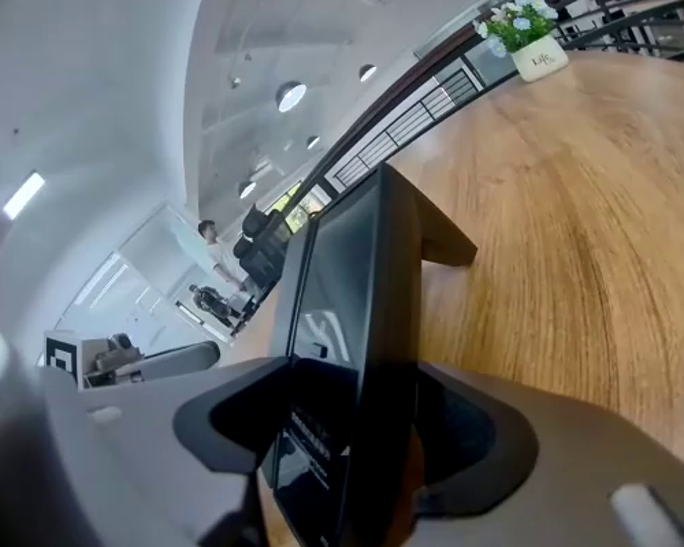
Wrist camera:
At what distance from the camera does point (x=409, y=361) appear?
0.079 m.
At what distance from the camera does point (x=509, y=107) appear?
0.253 m.
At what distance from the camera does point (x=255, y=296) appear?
2.452 m.
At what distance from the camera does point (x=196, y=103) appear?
1.229 m.
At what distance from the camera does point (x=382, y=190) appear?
0.089 m.
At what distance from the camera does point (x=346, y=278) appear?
0.092 m.
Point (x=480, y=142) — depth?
0.256 m.
